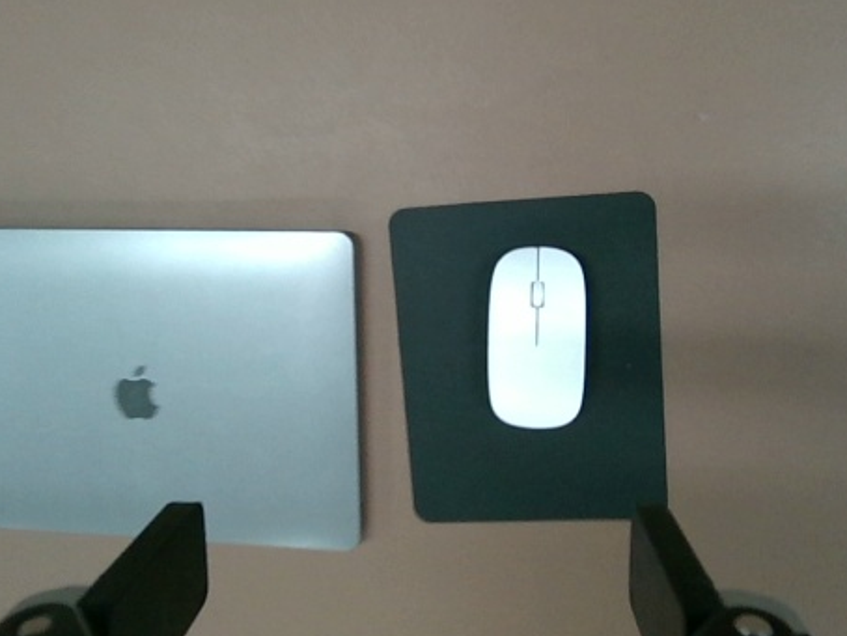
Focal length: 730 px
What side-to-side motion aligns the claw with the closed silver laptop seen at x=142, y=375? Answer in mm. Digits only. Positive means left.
+203
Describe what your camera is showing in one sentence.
A closed silver laptop with an Apple logo lies on a brownish surface beside a white mouse on a dark mouse pad, with my two black gripper fingers visible at the bottom.
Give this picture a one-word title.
Workspace
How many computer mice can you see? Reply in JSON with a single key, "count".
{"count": 1}
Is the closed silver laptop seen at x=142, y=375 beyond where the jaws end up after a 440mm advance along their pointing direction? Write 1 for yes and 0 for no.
0
